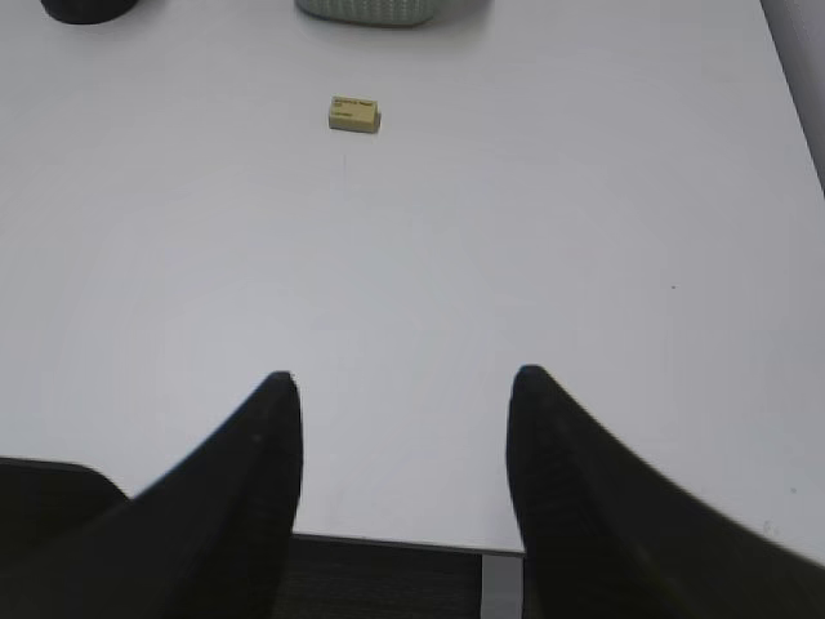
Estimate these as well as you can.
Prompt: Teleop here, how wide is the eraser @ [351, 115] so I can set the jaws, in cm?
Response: 2.2cm or so.

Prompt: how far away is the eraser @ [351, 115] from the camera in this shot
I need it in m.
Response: 0.434m, roughly.

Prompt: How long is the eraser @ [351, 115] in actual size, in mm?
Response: It's 34mm long.

